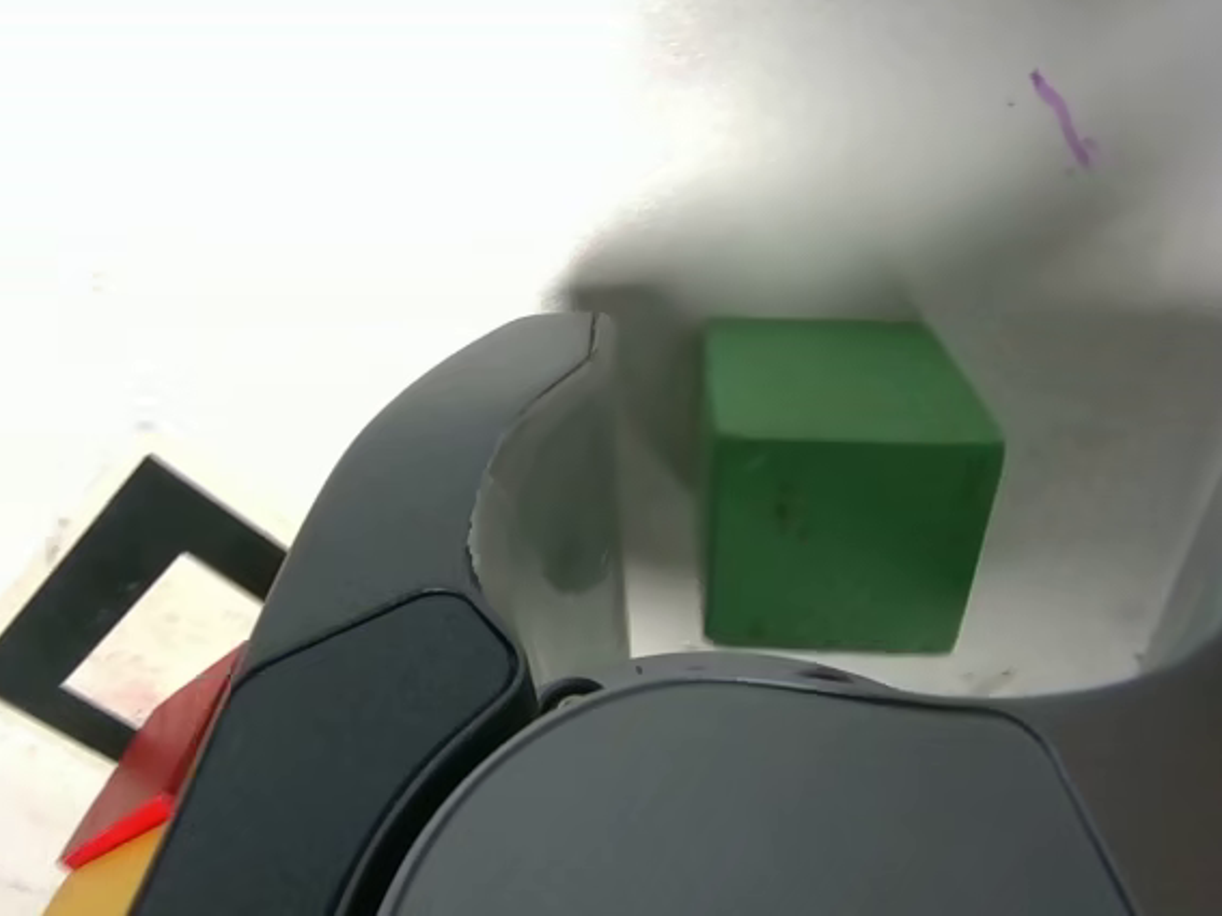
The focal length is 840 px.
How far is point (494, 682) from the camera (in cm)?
6.6
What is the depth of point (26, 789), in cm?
23.0
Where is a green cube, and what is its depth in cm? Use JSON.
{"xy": [852, 440], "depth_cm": 11.4}
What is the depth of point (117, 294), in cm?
15.4
